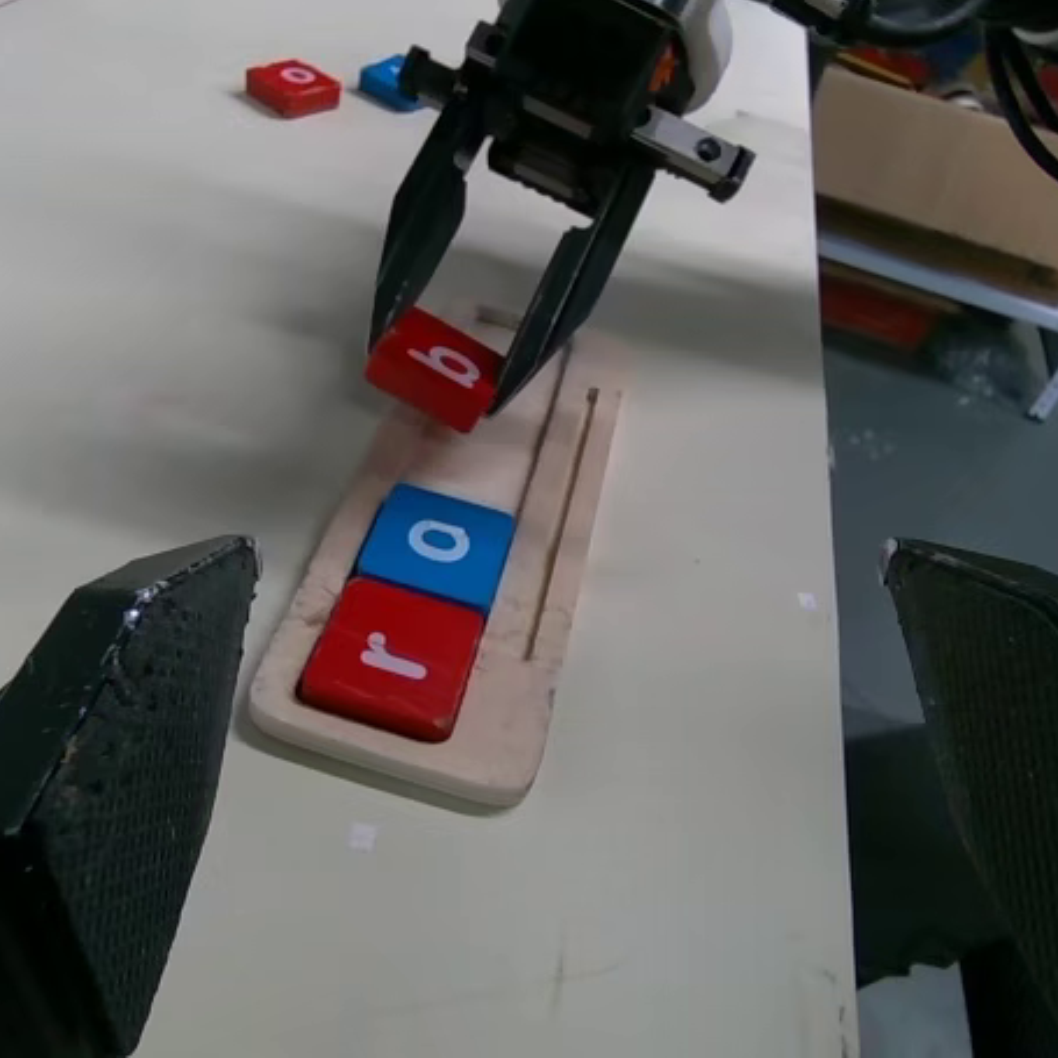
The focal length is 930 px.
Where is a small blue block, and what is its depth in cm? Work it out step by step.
Location: (433, 545)
Edge pixels: (374, 525), (503, 565)
Apparent size = √((503 − 374)² + (565 − 525)²) = 135 px
Real size ≈ 3.2 cm
Distance = focal length × real size ÷ apparent size = 930 × 3.2 ÷ 135 = 22.0 cm
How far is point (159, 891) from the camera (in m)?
0.074
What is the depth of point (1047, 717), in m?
0.074
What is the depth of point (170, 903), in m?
0.076
